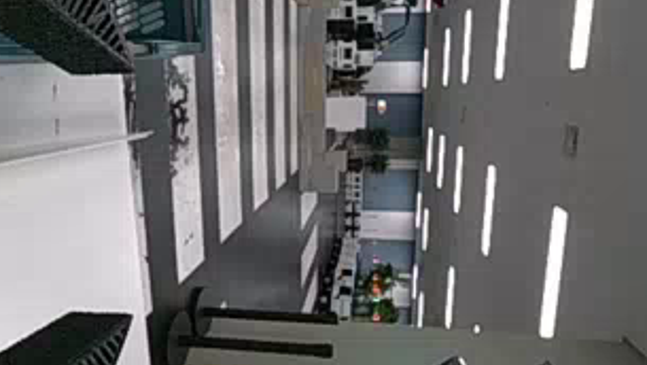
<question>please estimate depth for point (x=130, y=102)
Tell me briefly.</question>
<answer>2.00 meters from the camera.</answer>
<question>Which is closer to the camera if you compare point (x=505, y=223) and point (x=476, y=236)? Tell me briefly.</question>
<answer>Looks like point (x=505, y=223).</answer>
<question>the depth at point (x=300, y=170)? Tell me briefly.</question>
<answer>About 6.70 meters.</answer>
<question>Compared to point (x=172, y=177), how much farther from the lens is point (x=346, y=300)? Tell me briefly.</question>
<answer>About 7.25 meters.</answer>
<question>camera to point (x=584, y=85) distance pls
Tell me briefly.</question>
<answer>Depth: 3.71 meters.</answer>
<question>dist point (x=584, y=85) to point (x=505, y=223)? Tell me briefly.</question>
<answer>Approximately 2.29 meters.</answer>
